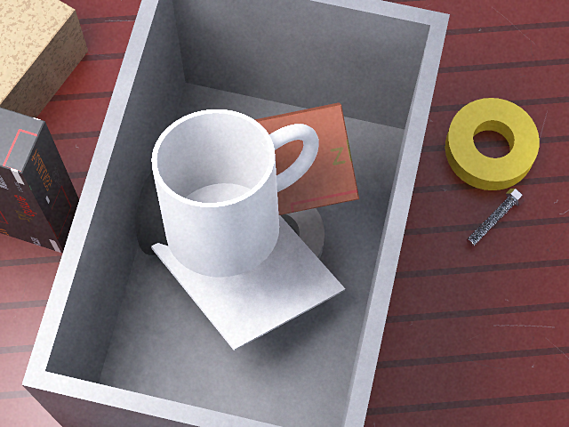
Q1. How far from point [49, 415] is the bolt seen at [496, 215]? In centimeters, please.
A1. Around 36.5 cm.

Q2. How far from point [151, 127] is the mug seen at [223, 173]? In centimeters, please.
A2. Around 9.8 cm.

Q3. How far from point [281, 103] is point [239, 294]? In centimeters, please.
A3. Around 18.5 cm.

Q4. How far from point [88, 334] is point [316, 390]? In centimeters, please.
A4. Around 17.5 cm.

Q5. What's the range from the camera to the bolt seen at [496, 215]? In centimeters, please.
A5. Around 90.7 cm.

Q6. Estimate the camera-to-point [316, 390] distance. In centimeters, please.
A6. Around 86.7 cm.

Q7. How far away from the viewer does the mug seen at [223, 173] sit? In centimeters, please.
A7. Around 78.3 cm.

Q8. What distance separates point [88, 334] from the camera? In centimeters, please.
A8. Around 79.8 cm.

